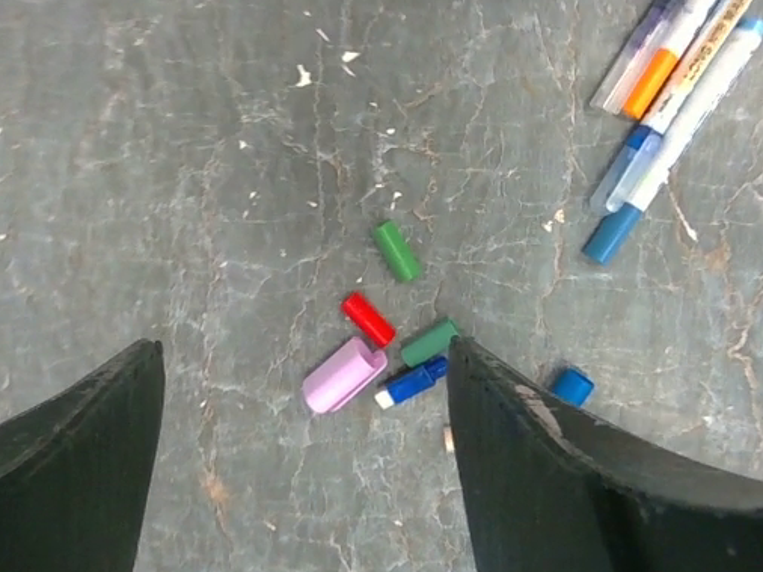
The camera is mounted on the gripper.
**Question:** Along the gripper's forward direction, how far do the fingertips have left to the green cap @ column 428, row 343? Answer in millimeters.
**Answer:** About 98 mm

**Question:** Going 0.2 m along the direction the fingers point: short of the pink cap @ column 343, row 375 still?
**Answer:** No

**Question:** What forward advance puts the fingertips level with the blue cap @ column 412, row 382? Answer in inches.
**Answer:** About 3.3 in

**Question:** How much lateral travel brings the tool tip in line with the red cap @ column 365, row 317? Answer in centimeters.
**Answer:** 3.0 cm right

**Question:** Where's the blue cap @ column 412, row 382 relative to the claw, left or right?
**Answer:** Right

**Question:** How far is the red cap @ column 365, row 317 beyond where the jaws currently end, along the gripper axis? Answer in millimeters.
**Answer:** About 112 mm

